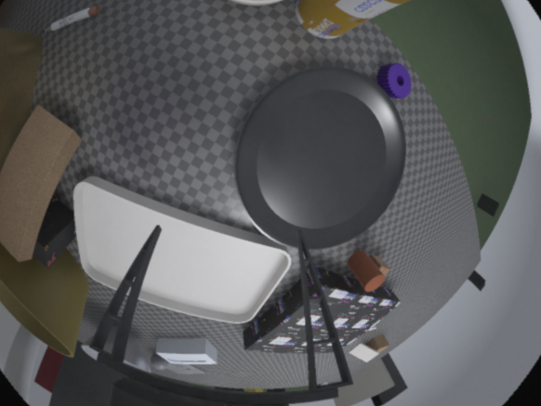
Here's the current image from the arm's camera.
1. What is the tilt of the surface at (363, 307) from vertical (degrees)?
90 deg.
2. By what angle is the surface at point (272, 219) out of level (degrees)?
29 deg.
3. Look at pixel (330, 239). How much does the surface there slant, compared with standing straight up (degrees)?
55 deg.
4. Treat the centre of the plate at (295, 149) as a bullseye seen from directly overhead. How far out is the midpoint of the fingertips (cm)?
11 centimetres.
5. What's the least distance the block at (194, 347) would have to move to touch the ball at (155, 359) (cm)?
3 centimetres.
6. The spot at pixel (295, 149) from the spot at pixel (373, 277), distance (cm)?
18 centimetres.
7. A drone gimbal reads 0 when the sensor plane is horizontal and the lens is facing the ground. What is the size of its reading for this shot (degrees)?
28 deg.
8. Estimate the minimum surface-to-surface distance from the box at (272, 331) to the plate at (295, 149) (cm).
4 centimetres.
